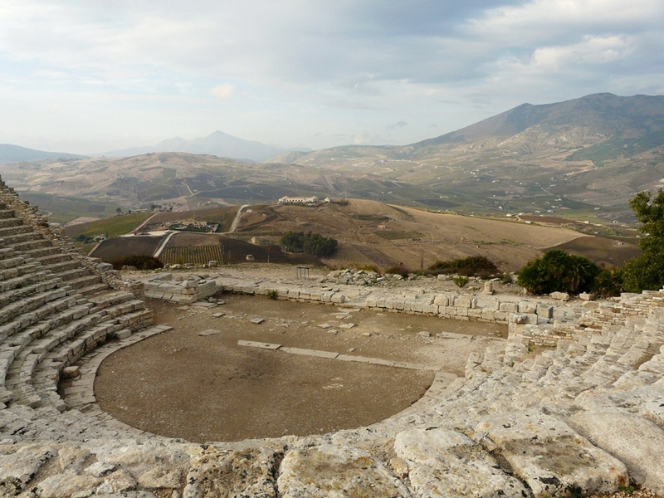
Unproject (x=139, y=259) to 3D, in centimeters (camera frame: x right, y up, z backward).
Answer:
(-1101, -59, -2397)

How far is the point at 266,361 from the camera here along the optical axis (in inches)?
424

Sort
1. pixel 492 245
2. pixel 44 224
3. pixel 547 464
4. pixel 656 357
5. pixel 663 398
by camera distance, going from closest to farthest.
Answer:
pixel 547 464, pixel 663 398, pixel 656 357, pixel 44 224, pixel 492 245

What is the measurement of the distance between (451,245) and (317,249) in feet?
55.1

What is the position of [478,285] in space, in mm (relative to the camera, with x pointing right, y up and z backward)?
(6303, -1589, -18000)

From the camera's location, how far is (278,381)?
9.61 metres

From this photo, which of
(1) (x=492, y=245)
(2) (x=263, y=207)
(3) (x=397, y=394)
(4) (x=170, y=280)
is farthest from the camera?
(2) (x=263, y=207)

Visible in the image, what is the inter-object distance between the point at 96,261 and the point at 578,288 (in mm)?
17999

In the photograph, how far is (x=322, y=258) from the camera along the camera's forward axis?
45.0 meters

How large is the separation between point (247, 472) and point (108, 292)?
12563 mm

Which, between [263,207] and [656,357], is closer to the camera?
[656,357]

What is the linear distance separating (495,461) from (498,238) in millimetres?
54158

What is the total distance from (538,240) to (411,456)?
56020 mm

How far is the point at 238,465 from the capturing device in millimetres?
3494

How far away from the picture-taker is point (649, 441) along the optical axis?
135 inches

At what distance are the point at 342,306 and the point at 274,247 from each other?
33.2 metres

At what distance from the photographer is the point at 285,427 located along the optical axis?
7598mm

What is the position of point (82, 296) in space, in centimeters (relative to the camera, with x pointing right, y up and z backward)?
(-773, -148, -1296)

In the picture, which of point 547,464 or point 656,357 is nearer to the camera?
point 547,464

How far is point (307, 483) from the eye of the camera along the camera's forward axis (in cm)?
320

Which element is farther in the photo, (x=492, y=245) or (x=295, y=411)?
(x=492, y=245)

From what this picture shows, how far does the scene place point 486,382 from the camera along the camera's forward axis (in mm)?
8297

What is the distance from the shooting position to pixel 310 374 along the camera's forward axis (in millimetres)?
9977
